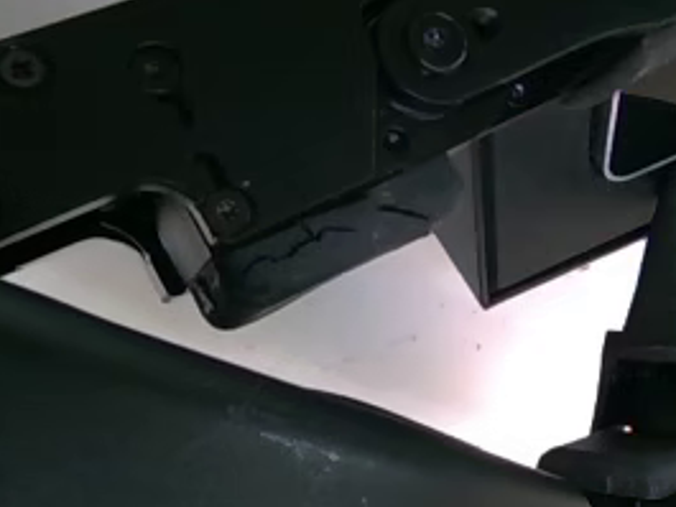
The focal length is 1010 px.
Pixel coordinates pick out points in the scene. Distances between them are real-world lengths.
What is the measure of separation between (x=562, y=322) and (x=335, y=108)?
18.5cm

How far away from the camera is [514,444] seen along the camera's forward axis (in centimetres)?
29.1

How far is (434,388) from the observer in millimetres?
258

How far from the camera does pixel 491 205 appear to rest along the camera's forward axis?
158 mm

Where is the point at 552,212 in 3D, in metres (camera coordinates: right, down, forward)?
(0.036, -0.007, 0.165)

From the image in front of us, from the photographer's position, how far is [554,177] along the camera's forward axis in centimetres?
15.9

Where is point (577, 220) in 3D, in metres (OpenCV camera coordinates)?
(0.041, -0.006, 0.169)

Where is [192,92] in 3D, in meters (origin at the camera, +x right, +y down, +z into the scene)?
(-0.011, -0.013, 0.082)

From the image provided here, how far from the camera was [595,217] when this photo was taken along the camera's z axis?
0.17 metres

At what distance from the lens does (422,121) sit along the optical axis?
89mm

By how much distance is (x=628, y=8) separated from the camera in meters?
0.09

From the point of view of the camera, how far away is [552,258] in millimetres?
174

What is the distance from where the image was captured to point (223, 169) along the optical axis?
0.08 metres
